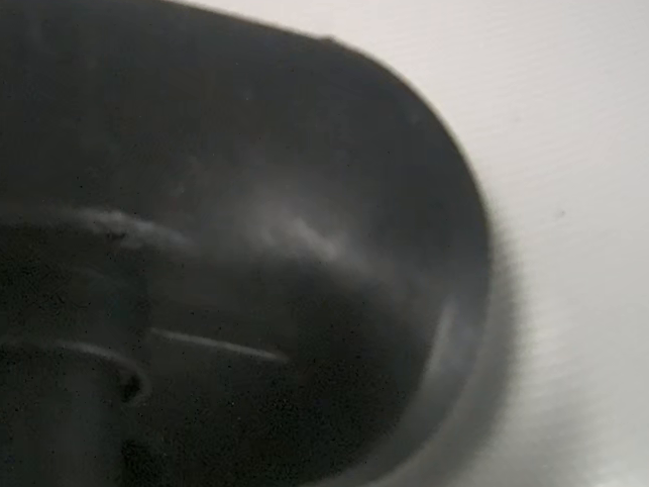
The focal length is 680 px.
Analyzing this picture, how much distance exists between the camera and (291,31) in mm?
92

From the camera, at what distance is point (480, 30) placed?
0.120 meters

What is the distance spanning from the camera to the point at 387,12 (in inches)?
4.39

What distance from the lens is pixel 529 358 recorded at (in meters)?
0.106

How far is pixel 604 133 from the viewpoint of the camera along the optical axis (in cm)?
12.5

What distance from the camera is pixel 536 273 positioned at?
4.27 inches

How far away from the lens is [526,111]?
0.118 metres

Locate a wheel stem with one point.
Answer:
(51, 424)

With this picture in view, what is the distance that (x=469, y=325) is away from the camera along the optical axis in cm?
9.3
